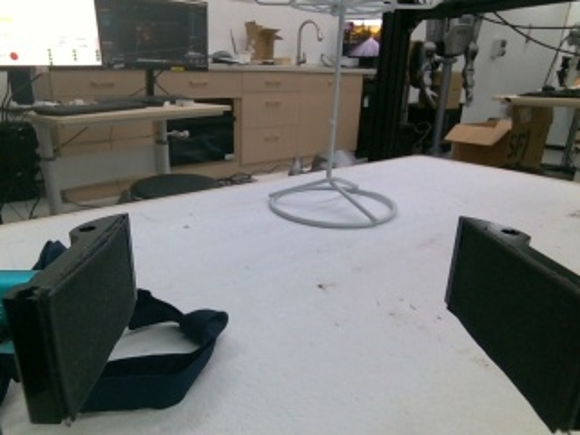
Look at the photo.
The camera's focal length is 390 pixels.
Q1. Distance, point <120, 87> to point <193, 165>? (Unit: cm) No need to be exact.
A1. 75

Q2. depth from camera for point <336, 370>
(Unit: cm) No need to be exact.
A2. 19

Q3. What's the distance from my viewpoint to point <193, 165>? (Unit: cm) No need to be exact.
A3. 284

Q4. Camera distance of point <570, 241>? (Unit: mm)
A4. 375

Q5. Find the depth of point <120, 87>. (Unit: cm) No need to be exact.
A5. 230

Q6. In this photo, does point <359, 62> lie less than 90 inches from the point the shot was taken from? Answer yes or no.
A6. No.

